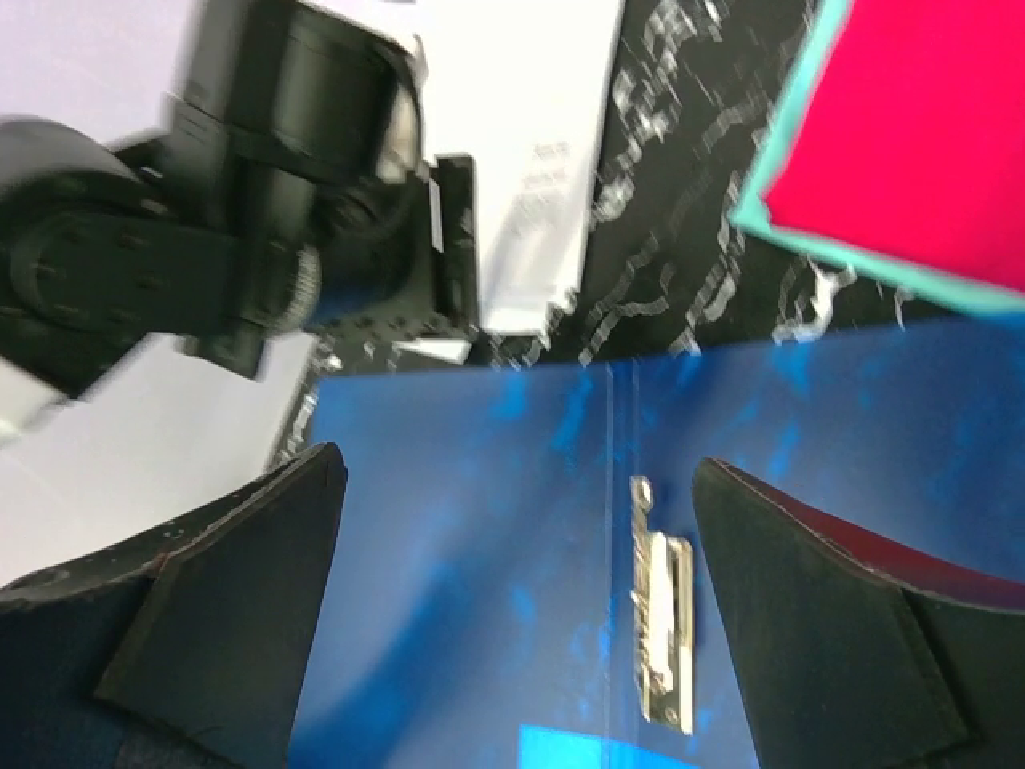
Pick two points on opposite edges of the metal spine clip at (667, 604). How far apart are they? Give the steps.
True span ≈ 3.2 cm
Edges: (635, 606), (692, 604)
Apparent span = √((692 - 635)² + (606 - 604)²) = 57 px
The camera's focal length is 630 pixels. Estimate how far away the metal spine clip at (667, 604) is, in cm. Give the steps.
Depth = focal length × true span / apparent span = 630 × 3.2 / 57 = 35.4 cm
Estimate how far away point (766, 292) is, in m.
0.34
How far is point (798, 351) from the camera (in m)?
0.33
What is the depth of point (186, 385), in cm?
59.2
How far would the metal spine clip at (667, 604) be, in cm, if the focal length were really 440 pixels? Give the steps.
Depth = focal length × true span / apparent span = 440 × 3.2 / 57 = 24.7 cm
